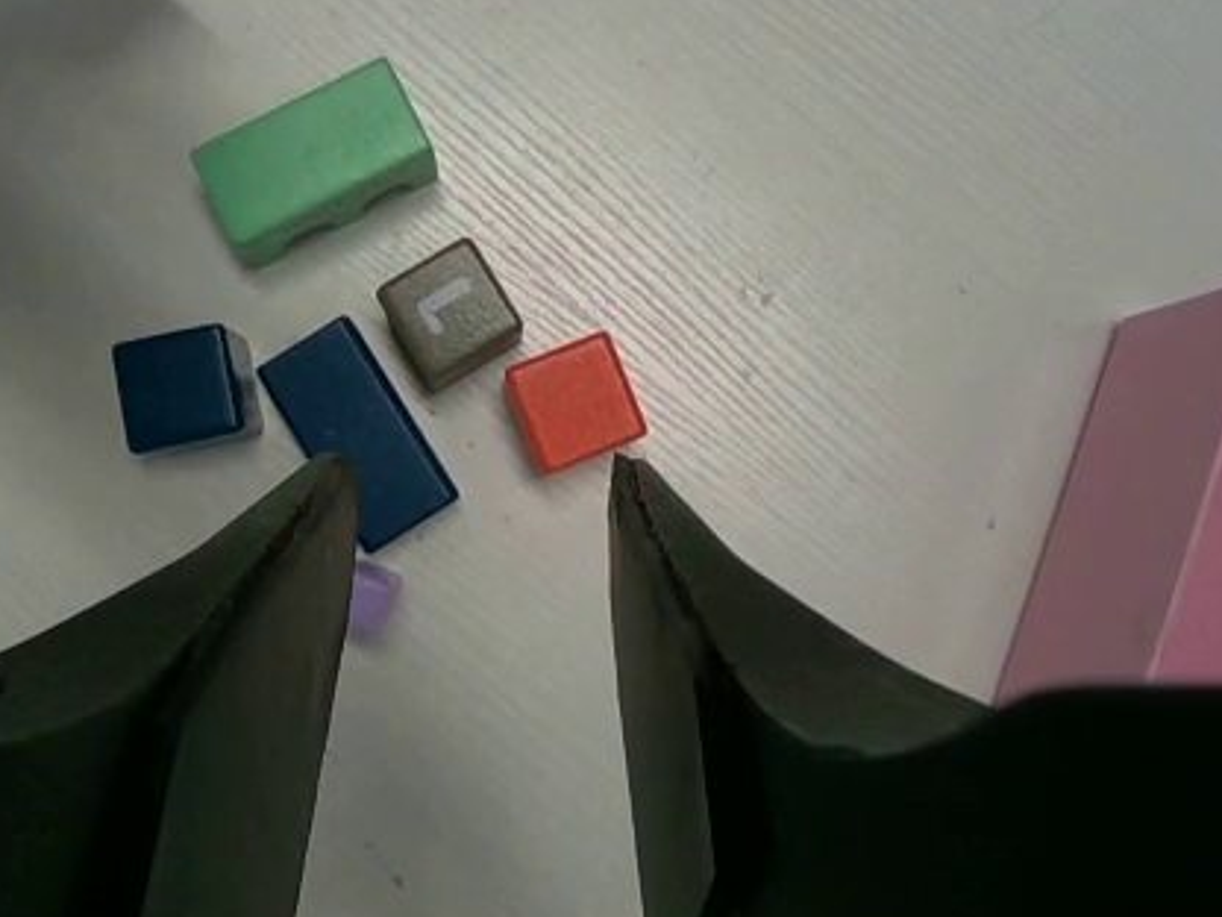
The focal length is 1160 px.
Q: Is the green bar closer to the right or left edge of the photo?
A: left
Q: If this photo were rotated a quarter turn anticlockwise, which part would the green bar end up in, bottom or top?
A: bottom
